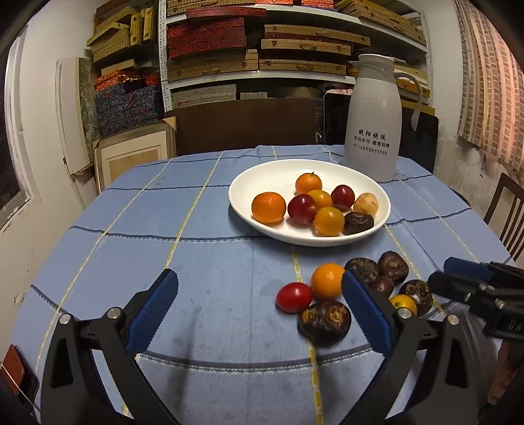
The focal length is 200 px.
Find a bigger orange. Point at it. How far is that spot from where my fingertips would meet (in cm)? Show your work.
Where the fingertips would meet: at (258, 267), depth ≈ 13.1 cm
Bigger orange: at (268, 205), depth ≈ 25.7 cm
Forward = object depth - fingertip depth = 25.7 - 13.1 = 12.6 cm
Right of the fingertips ≈ 1.2 cm
Down from the fingertips ≈ -4.7 cm
Total distance = √(forward² + right² + down²) = √(12.6² + 1.2² + (-4.7)²) = 13.5 cm
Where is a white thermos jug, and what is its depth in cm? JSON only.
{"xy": [373, 128], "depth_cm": 34.8}
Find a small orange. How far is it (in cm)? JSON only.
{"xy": [308, 182], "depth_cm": 31.7}
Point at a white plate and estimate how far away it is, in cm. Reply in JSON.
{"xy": [275, 176], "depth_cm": 39.3}
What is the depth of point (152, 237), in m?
0.275
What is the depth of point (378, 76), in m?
0.296
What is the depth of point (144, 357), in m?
0.130
